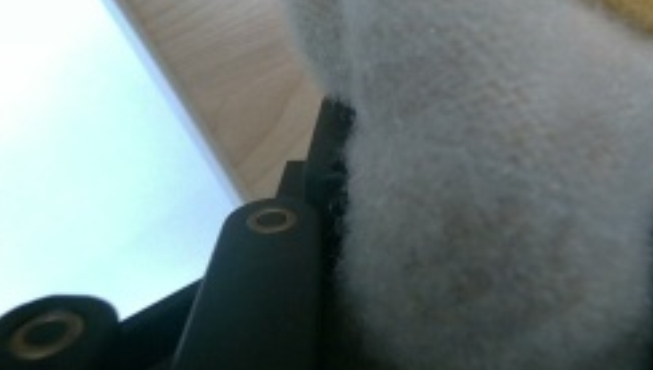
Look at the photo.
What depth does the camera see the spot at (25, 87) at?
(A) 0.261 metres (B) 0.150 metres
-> A
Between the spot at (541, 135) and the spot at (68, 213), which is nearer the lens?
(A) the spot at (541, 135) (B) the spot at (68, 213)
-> A
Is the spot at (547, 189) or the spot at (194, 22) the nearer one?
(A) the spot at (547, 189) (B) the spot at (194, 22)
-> A
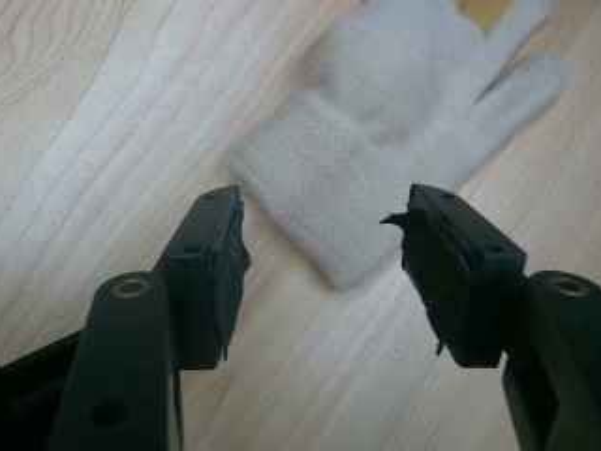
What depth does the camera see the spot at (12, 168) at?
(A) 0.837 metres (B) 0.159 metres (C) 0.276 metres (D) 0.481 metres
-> B
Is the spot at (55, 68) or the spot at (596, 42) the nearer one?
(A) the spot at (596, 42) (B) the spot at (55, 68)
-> B
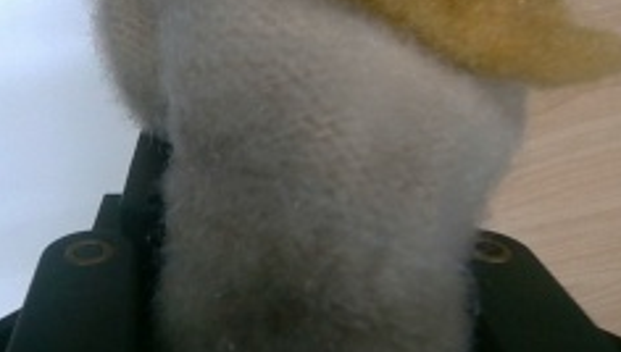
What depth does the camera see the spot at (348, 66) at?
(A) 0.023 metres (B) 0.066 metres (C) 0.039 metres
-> B
